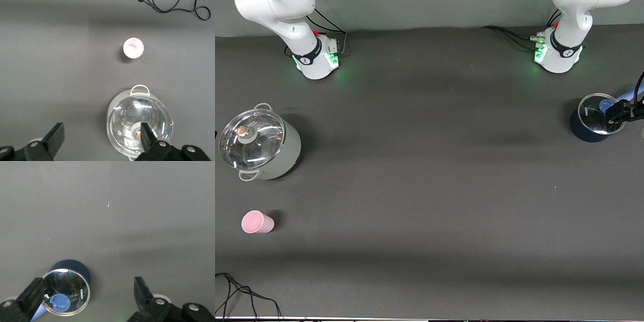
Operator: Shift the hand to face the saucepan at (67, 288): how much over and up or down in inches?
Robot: left: 3.5 and down: 6.0
